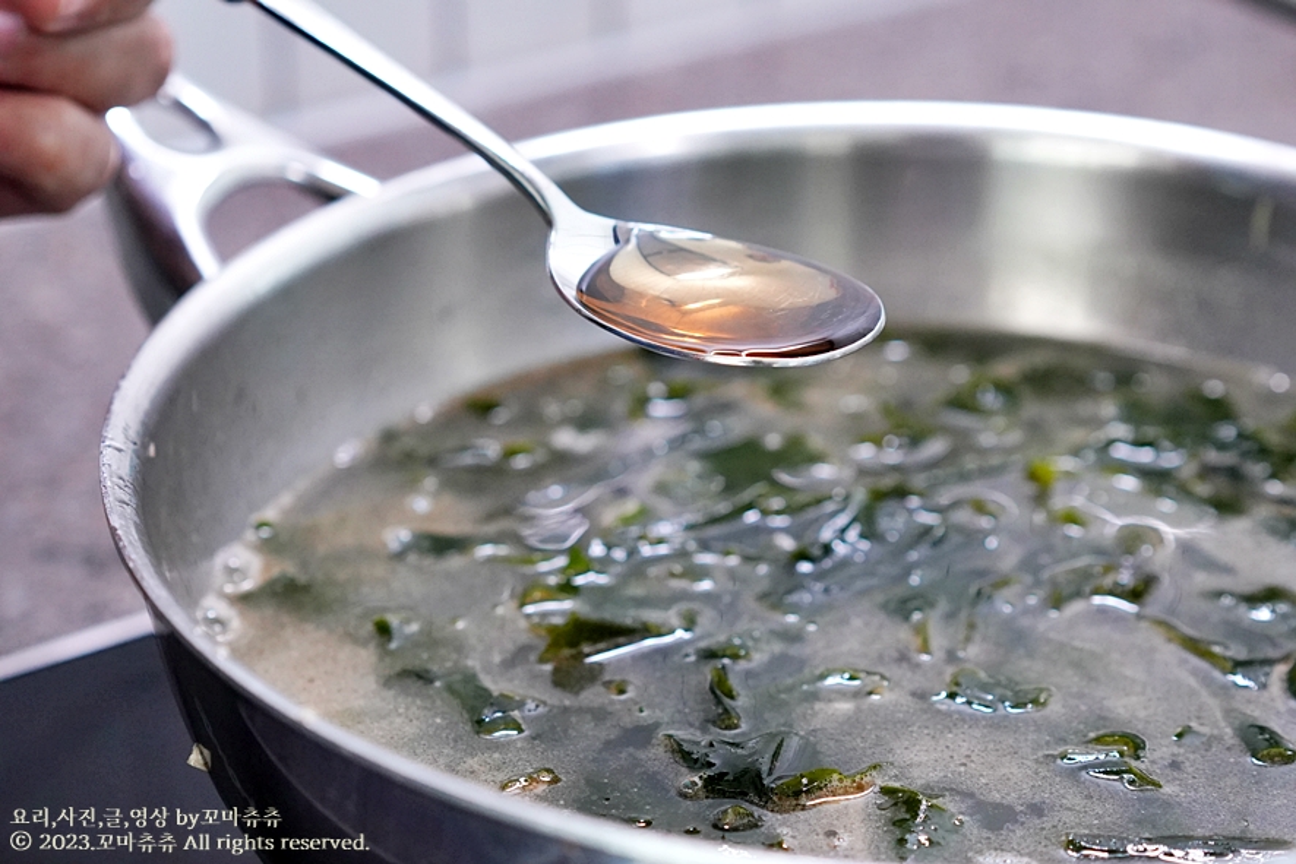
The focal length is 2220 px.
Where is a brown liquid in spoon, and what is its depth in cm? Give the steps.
Pixel: (726, 298)
Endpoints: (582, 278), (881, 319)
Apparent size = √((881 - 582)² + (319 - 278)²) = 302 px
Actual size ≈ 5.9 cm
Depth = focal length × actual size / apparent size = 2220 × 5.9 / 302 = 43.4 cm
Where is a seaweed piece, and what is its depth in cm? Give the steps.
Pixel: (764, 772)
Endpoints: (675, 758), (872, 787)
Apparent size = √((872 - 675)² + (787 - 758)²) = 199 px
Actual size ≈ 3.6 cm
Depth = focal length × actual size / apparent size = 2220 × 3.6 / 199 = 40.2 cm
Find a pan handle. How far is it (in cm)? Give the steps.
Pixel: (198, 187)
Endpoints: (119, 237), (291, 138)
Apparent size = √((291 - 119)² + (237 - 138)²) = 198 px
Actual size ≈ 4.3 cm
Depth = focal length × actual size / apparent size = 2220 × 4.3 / 198 = 48.2 cm
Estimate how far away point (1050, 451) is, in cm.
50.4
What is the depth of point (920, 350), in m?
0.549
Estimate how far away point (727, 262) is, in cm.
45.1
